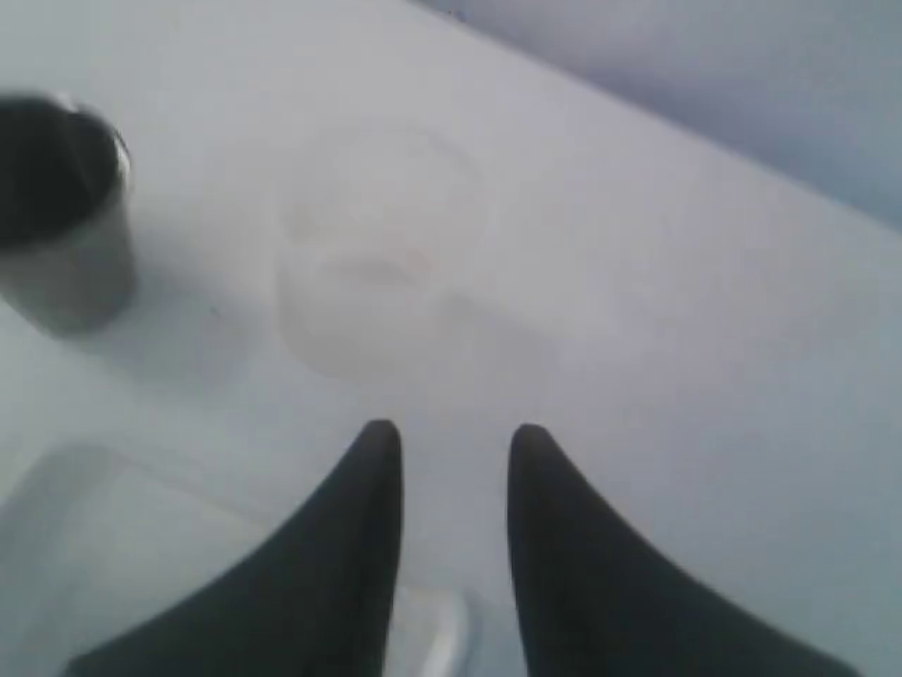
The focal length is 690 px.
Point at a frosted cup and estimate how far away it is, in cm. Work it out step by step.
Pixel: (384, 205)
Endpoints: (280, 249), (471, 254)
Size in pixels = sqrt((471 - 280)^2 + (254 - 249)^2) = 191 px
Physical size ≈ 12.5 cm
Depth = focal length * physical size / size in pixels = 690 * 12.5 / 191 = 45.2 cm
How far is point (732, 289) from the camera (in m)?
0.498
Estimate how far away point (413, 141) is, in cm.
50.8
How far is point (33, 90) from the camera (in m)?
0.465
